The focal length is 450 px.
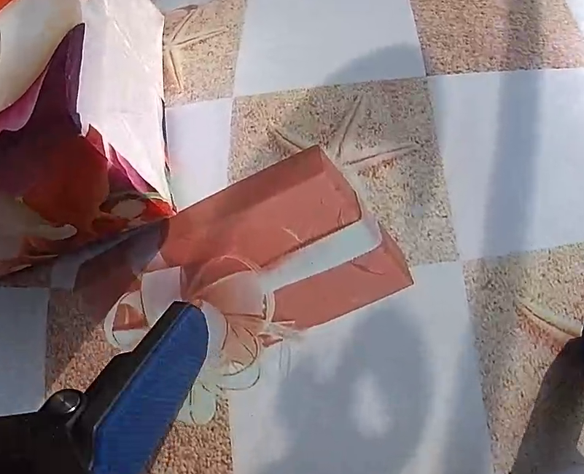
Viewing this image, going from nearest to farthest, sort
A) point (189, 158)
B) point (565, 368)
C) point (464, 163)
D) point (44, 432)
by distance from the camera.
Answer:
point (44, 432) → point (565, 368) → point (464, 163) → point (189, 158)

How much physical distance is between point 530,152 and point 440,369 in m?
0.071

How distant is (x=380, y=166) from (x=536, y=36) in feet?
0.269

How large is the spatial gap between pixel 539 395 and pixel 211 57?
0.517 feet

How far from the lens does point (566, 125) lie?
0.402 ft

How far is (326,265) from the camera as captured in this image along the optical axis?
0.407ft

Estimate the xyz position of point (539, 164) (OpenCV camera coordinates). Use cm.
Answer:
(7.5, -2.1, 12.0)

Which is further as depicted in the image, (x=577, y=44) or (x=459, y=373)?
(x=577, y=44)

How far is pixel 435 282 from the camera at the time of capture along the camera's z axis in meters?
0.116

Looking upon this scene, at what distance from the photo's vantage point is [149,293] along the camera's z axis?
0.132 metres

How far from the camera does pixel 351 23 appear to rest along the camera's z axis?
0.506ft

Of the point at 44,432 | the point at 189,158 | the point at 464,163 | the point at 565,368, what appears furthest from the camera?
the point at 189,158

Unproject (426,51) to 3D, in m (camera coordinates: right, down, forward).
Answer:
(0.046, -0.065, 0.143)

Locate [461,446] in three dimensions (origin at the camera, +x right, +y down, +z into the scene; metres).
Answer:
(0.039, 0.055, 0.100)

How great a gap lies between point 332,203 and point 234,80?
0.202ft

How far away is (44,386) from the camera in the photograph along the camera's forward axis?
128 millimetres

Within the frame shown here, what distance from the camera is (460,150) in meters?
0.127

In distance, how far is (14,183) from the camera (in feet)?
0.313

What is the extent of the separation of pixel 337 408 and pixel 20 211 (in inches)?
3.84

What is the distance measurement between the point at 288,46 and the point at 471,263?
101 millimetres

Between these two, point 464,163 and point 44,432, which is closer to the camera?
point 44,432

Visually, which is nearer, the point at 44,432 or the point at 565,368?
the point at 44,432

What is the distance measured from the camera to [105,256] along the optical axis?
0.458 ft
